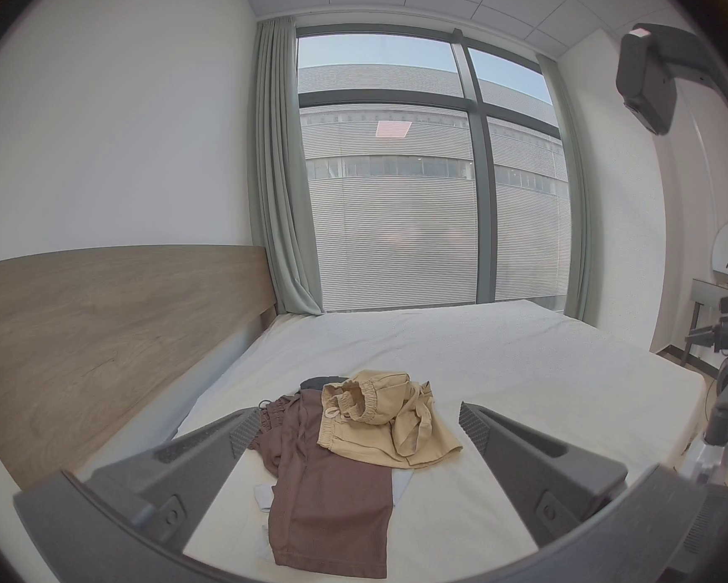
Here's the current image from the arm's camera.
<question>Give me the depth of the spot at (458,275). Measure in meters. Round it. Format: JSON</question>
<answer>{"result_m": 1.6}</answer>
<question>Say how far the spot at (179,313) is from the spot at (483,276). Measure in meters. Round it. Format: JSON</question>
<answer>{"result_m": 1.9}</answer>
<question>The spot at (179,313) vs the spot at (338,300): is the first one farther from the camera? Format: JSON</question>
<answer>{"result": false}</answer>
